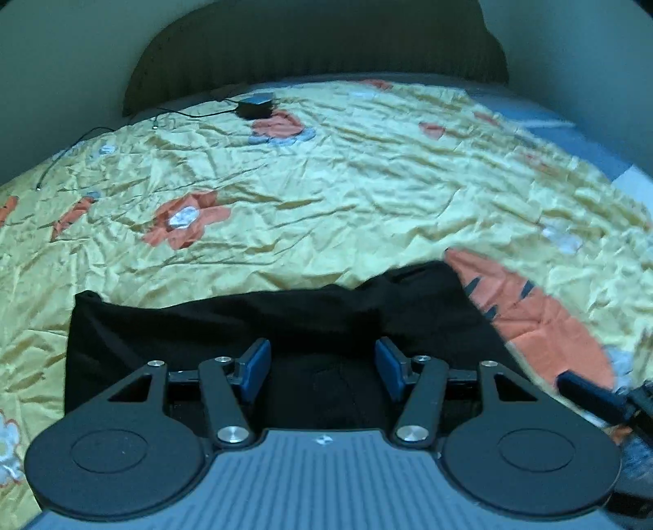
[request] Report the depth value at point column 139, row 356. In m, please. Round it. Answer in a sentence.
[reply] In this image, the depth of point column 139, row 356 is roughly 0.15 metres.
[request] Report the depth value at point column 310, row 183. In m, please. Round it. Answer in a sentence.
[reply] In this image, the depth of point column 310, row 183 is roughly 0.33 metres.
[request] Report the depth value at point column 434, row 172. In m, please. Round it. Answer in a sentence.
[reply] In this image, the depth of point column 434, row 172 is roughly 0.36 metres.
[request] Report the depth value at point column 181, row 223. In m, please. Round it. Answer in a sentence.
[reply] In this image, the depth of point column 181, row 223 is roughly 0.28 metres.
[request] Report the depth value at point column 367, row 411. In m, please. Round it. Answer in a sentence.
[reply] In this image, the depth of point column 367, row 411 is roughly 0.13 metres.
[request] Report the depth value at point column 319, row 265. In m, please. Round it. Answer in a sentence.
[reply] In this image, the depth of point column 319, row 265 is roughly 0.25 metres.
